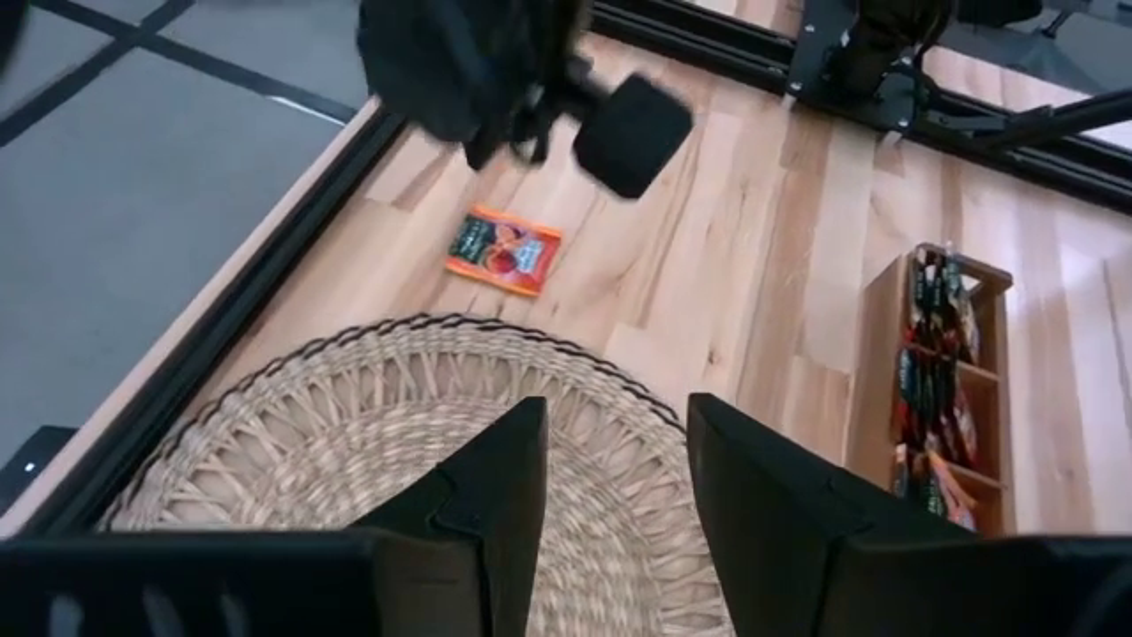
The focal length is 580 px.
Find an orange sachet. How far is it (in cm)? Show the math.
Position in the image: (504, 248)
Edge pixels: (457, 235), (549, 266)
Size in pixels = √((549 - 457)² + (266 - 235)²) = 97 px
Real size ≈ 7.5 cm
Depth = focal length · real size / size in pixels = 580 · 7.5 / 97 = 44.8 cm
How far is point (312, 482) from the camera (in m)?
0.331
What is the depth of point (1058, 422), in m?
0.426
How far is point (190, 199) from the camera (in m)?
1.441
